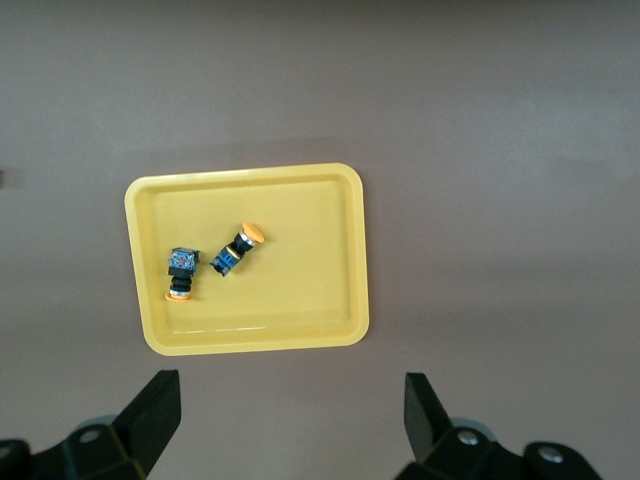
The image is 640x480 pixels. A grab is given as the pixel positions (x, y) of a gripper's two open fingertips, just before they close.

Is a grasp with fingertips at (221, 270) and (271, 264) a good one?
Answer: No

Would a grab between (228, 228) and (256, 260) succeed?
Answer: Yes

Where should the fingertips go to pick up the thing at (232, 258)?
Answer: [[227, 235], [251, 260]]

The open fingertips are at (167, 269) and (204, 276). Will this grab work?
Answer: Yes

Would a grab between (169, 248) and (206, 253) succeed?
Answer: Yes

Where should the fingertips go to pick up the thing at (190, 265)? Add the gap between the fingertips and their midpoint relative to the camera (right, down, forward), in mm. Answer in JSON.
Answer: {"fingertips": [[164, 266], [206, 279]], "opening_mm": 65, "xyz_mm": [-204, 47, 574]}

